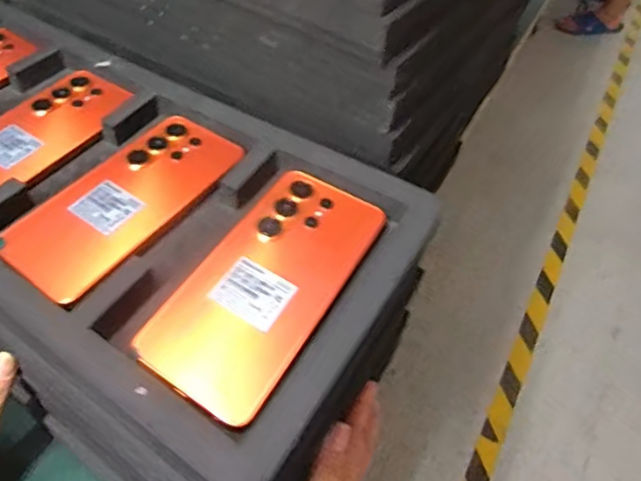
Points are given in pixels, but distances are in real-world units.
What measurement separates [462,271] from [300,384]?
125.5cm

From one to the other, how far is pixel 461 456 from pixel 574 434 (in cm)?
23.9

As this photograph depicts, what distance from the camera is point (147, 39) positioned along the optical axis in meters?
0.49

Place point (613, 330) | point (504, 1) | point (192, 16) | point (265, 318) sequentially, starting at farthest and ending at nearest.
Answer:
point (613, 330)
point (504, 1)
point (192, 16)
point (265, 318)

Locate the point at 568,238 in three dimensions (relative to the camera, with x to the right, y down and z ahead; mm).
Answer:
(666, -21, 1619)

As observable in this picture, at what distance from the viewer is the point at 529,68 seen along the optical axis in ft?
7.12

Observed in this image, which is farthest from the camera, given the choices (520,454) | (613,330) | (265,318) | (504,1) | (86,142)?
(613,330)

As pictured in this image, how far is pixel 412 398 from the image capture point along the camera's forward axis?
4.180 feet

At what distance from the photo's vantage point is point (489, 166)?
173.2 centimetres

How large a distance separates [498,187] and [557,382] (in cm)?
56.4

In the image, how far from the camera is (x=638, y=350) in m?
1.39

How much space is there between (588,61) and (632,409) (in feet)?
4.51

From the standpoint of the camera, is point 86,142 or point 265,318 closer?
point 265,318

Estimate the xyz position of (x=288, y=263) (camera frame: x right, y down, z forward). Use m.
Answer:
(-0.021, 0.012, 0.347)

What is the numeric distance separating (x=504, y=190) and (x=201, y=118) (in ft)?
4.50

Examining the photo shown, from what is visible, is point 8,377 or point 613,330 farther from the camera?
point 613,330

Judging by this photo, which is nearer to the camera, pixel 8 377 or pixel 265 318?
pixel 265 318

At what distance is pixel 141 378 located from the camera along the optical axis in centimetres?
27.7

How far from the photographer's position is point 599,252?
1619mm

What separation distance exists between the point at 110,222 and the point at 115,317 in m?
0.07

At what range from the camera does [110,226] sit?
348 mm

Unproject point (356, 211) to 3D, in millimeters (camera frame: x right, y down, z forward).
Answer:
(22, -21, 374)

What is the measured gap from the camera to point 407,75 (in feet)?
1.29
